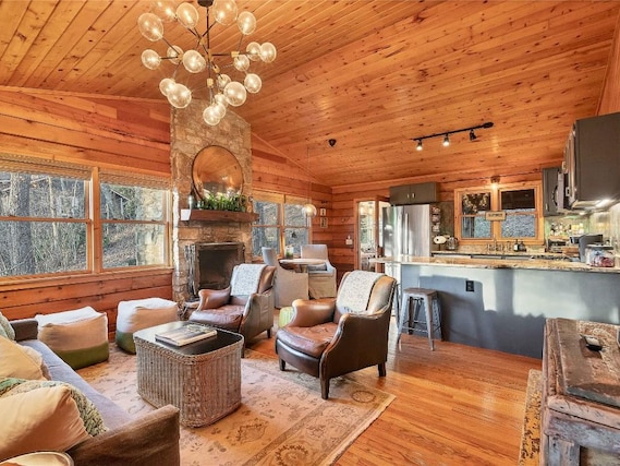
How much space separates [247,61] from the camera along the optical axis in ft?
7.23

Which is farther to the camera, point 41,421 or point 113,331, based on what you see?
point 113,331

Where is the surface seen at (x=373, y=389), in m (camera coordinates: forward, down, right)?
(2.61, 1.27, 0.51)

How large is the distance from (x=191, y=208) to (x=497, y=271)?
394 centimetres

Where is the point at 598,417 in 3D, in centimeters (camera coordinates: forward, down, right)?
(91, 51, 79)

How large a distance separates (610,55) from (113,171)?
18.6 ft

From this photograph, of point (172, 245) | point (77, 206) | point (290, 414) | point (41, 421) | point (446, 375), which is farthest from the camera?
point (172, 245)

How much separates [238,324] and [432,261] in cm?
233

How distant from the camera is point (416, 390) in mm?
2607

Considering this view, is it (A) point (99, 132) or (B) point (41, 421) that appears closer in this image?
(B) point (41, 421)

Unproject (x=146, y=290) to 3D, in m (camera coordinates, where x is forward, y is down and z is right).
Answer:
(4.26, 0.79, -2.24)

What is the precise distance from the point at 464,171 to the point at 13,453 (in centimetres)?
684

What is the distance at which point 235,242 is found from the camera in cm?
522

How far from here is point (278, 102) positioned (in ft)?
15.8

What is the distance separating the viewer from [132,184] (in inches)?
164

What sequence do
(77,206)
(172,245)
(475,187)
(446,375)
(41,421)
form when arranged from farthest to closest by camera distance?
(475,187), (172,245), (77,206), (446,375), (41,421)

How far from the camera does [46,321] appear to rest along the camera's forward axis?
2862mm

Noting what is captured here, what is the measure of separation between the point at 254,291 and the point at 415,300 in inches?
77.3

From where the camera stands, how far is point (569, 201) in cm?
348

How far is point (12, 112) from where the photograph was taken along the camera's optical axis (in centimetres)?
317

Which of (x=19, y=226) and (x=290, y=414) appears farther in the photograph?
(x=19, y=226)

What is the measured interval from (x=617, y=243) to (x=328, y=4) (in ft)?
11.7

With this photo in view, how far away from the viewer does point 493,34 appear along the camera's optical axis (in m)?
3.22
